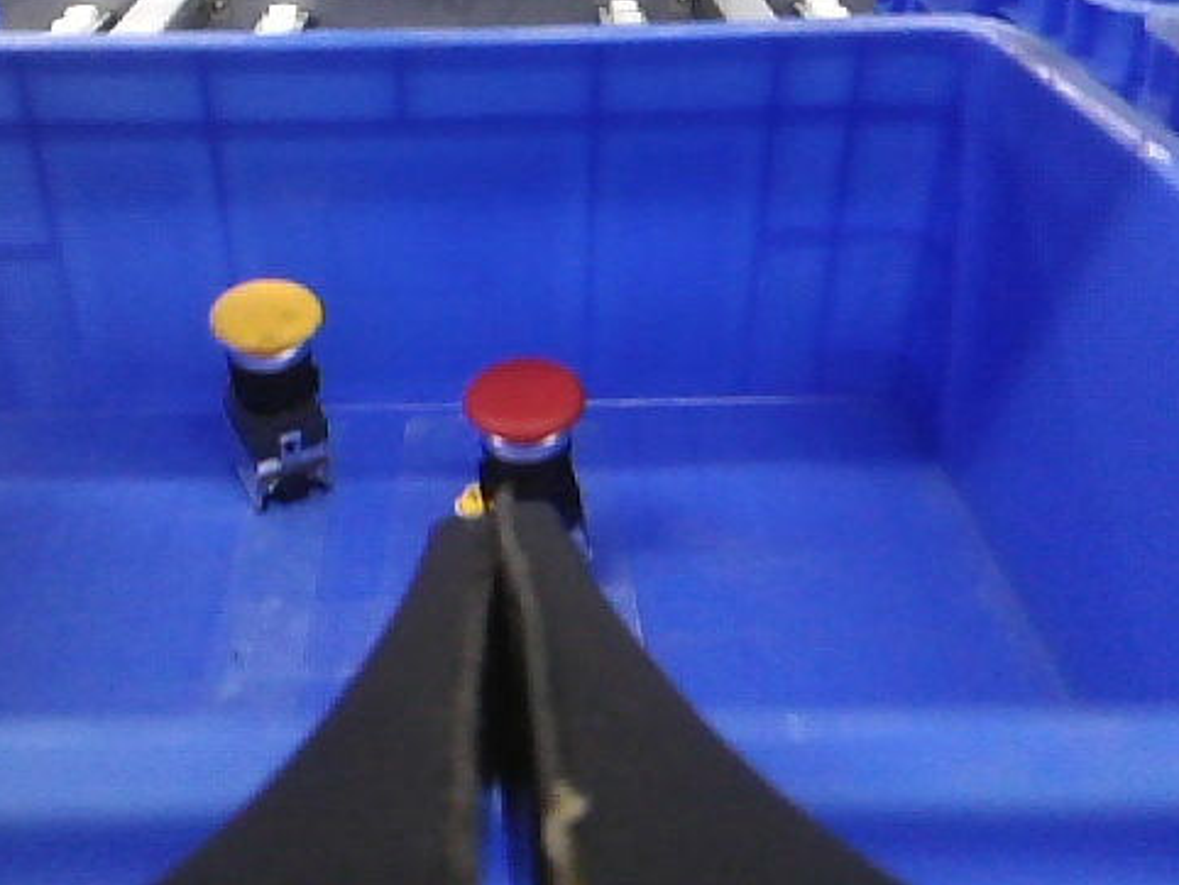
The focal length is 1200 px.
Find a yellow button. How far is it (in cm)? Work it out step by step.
Position in the image: (267, 323)
Endpoints: (211, 319), (324, 319)
Size in pixels = 324 - 211 = 113 px
Actual size ≈ 3.9 cm
Depth = focal length · actual size / size in pixels = 1200 · 3.9 / 113 = 41.4 cm
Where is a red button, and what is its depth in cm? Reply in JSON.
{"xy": [522, 404], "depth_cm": 37.4}
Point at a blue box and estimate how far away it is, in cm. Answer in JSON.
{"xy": [436, 84], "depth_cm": 42.7}
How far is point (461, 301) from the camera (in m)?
0.471
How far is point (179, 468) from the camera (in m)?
0.471
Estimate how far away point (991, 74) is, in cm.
40.8
